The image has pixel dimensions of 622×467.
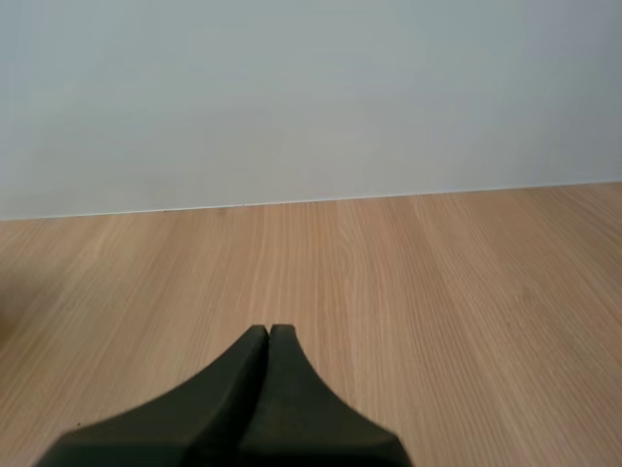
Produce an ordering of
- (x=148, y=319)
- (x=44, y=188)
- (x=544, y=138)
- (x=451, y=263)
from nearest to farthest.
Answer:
(x=148, y=319), (x=451, y=263), (x=544, y=138), (x=44, y=188)

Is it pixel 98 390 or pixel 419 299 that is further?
pixel 419 299

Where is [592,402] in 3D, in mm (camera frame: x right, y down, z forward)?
(166, 98, 222)

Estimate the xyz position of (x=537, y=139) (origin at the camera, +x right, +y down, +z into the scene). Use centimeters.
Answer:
(23.7, -10.3, 39.3)

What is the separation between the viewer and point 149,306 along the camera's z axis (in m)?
0.32

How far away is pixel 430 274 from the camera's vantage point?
1.057 feet

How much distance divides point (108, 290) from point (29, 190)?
19.8 centimetres

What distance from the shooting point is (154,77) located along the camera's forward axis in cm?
35.6

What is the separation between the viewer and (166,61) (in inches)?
13.69

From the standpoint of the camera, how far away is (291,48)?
341 millimetres

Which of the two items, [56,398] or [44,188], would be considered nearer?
[56,398]

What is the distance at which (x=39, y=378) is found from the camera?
262mm

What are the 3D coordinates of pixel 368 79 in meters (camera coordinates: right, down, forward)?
(0.053, -0.151, 0.357)

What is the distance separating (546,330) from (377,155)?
229mm

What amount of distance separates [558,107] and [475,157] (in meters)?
0.09

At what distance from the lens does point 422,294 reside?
304mm

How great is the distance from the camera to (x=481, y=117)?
379 millimetres

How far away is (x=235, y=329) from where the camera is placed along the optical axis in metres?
0.29

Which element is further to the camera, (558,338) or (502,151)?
(502,151)

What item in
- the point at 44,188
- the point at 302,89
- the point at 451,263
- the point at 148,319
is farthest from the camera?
the point at 44,188

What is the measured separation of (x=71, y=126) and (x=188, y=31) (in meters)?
0.16

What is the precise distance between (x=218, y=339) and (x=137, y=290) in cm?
10.3
